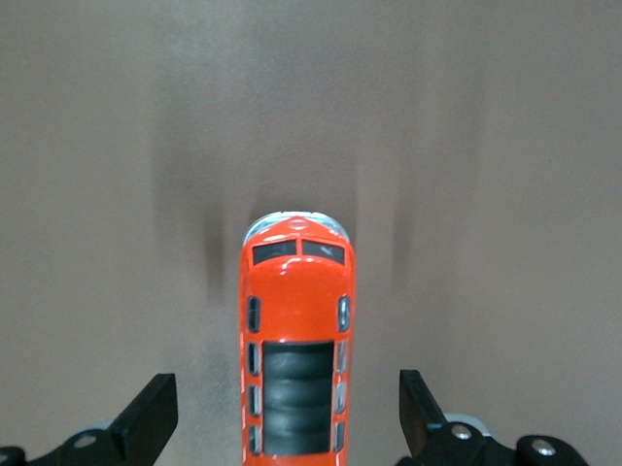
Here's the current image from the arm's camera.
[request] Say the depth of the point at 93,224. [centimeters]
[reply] Approx. 17.0 centimeters
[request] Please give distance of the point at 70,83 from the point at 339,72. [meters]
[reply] Approx. 0.115 meters
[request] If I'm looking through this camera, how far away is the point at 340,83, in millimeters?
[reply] Approx. 168 millimeters
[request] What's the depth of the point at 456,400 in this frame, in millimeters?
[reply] Approx. 205 millimeters
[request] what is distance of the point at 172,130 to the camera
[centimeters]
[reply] Approx. 16.6 centimeters
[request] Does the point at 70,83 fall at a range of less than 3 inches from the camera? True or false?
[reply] False
